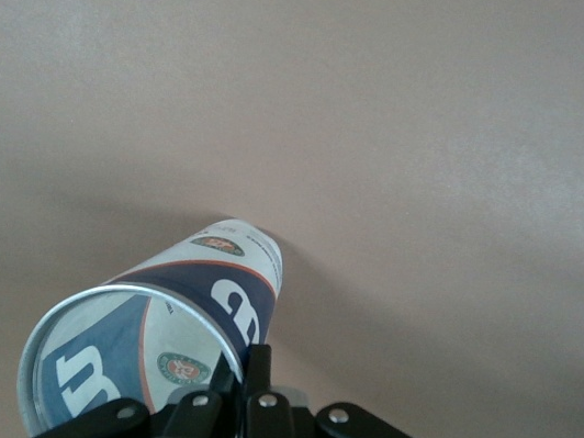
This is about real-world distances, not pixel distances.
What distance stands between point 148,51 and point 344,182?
0.607ft

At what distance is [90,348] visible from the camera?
177mm

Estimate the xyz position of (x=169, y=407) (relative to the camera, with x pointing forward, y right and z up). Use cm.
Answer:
(12.4, -3.6, -5.6)

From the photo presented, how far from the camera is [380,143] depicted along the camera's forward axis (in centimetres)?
33.1

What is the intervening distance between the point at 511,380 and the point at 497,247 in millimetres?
110

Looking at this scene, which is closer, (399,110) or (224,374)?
(224,374)

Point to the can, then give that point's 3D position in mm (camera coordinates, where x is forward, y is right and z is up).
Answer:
(206,292), at (152, -31, -27)

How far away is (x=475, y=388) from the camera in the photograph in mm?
348

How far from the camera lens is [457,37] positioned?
0.320 m

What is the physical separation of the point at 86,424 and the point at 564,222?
0.349 meters

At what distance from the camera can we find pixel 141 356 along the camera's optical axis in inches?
7.69

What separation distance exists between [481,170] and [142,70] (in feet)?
0.900

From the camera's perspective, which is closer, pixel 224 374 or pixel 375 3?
pixel 224 374

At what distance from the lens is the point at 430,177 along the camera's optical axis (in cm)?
33.2

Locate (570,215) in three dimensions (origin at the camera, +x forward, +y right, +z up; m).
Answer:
(0.331, 0.211, 0.002)

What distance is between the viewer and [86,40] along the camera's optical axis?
13.02 inches

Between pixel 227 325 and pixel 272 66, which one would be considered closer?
pixel 227 325

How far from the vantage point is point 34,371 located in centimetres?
15.4
